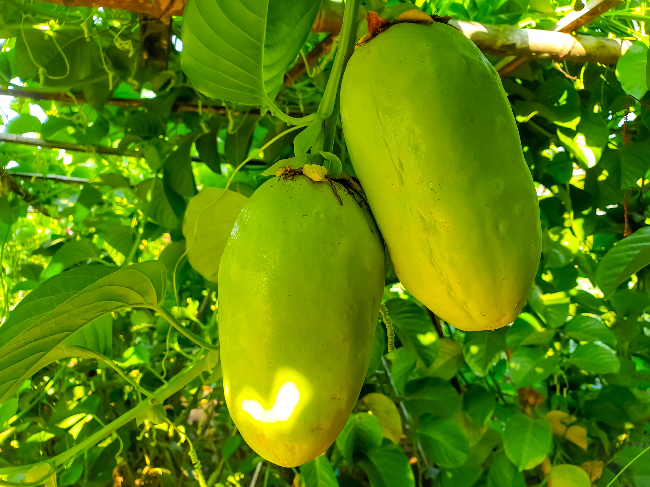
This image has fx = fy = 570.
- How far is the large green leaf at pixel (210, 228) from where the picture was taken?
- 23.7 inches
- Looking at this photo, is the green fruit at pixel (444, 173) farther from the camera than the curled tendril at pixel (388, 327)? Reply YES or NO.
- NO
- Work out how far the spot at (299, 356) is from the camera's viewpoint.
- 14.8 inches
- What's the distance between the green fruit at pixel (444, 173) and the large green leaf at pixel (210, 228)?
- 11.7 inches
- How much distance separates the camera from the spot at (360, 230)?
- 16.0 inches
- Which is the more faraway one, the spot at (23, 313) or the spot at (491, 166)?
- the spot at (23, 313)
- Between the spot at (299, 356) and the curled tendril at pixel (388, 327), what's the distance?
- 5.7 inches
